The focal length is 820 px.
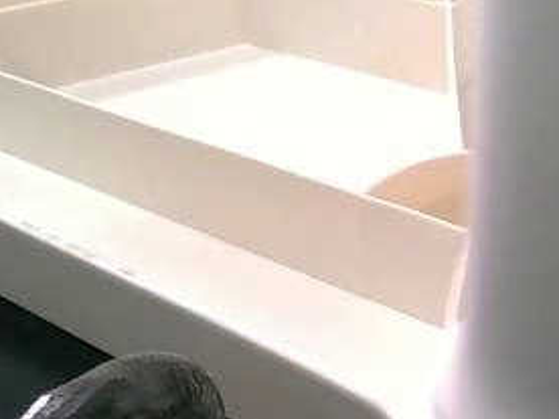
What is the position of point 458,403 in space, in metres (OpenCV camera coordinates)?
(0.024, 0.026, 0.108)

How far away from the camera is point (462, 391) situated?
10.7 centimetres

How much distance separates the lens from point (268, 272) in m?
0.198

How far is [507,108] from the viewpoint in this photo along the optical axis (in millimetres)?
86

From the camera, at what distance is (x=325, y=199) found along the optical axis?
0.596 feet

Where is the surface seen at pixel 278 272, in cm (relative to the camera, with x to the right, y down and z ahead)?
(0.0, 1.5, 19.8)

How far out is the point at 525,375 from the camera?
0.097 meters

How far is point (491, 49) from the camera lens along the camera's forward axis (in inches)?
3.40

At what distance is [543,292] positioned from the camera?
91mm

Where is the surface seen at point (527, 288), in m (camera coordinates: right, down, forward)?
(0.029, 0.009, 0.093)

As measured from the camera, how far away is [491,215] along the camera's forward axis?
9.3 cm

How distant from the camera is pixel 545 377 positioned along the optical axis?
96 mm
